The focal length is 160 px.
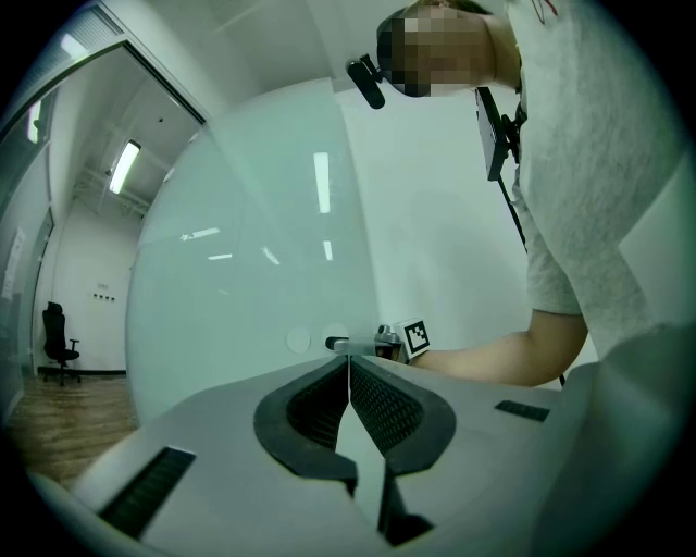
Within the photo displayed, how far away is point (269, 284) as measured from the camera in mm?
528

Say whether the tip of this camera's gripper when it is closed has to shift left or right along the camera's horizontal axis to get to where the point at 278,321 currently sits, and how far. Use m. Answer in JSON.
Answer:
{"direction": "left", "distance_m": 0.232}

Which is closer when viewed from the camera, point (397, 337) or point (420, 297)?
point (397, 337)

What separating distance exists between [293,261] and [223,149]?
1.016m

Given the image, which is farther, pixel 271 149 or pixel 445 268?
pixel 271 149

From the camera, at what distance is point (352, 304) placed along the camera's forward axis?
488mm

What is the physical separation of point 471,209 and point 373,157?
415 mm

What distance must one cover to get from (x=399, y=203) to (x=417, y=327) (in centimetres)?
40.4

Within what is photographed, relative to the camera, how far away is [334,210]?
0.552 meters

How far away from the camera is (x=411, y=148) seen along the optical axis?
0.536 m

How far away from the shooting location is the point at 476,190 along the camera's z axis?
0.450m

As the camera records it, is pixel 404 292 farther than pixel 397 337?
Yes

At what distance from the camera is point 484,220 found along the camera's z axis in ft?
1.415

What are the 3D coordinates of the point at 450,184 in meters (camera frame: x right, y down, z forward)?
(0.363, -0.328, 0.476)

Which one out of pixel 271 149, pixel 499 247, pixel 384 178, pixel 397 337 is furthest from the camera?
pixel 271 149

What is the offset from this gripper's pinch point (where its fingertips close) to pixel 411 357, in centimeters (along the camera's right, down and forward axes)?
(11.0, 9.5, 16.4)

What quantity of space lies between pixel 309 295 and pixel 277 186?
0.501 meters

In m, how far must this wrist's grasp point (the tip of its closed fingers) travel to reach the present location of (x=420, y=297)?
0.390

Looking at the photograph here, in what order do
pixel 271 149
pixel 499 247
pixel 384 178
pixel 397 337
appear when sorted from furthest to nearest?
pixel 271 149
pixel 384 178
pixel 499 247
pixel 397 337

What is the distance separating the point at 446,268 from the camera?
440 millimetres

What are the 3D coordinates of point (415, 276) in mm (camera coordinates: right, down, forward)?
(199, -2, 456)

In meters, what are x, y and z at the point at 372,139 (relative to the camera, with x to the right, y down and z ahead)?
(0.108, -0.599, 0.585)

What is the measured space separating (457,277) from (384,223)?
0.279 metres

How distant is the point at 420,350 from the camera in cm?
28.4

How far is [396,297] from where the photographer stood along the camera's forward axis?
46.0 cm

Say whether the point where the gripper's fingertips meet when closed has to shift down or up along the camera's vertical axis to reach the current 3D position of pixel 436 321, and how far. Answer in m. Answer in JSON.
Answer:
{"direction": "down", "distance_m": 0.071}

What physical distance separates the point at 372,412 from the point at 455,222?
0.558 m
